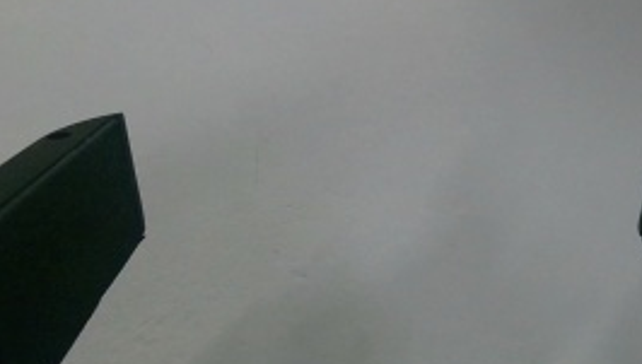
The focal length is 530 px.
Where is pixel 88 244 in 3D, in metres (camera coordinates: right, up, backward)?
(-0.035, -0.009, -0.082)

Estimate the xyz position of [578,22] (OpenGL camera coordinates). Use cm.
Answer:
(10.6, 6.6, -20.5)

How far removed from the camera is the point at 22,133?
6.91 inches

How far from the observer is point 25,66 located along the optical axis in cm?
19.3

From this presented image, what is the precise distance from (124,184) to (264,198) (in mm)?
71

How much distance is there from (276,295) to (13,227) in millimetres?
85

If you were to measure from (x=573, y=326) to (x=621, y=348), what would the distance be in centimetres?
1.3

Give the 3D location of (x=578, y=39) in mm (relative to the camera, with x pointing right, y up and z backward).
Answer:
(103, 57, -199)

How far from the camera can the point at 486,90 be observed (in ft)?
0.606

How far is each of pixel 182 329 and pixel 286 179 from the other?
0.171ft

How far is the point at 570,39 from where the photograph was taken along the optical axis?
0.199m

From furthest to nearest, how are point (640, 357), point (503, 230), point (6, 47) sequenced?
point (6, 47)
point (503, 230)
point (640, 357)

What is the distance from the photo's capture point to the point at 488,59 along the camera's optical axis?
194mm

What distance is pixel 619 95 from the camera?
0.183 m

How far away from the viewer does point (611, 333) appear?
13.7cm

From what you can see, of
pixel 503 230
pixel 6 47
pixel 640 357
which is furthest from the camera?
pixel 6 47

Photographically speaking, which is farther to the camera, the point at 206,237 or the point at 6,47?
the point at 6,47

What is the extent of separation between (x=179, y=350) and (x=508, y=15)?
0.173m

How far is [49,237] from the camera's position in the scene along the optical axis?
7.4 centimetres

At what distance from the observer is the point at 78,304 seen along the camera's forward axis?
8.1 centimetres

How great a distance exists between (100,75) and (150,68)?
0.018 m

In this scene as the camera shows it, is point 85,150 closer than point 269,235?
Yes

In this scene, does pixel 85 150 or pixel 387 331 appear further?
pixel 387 331
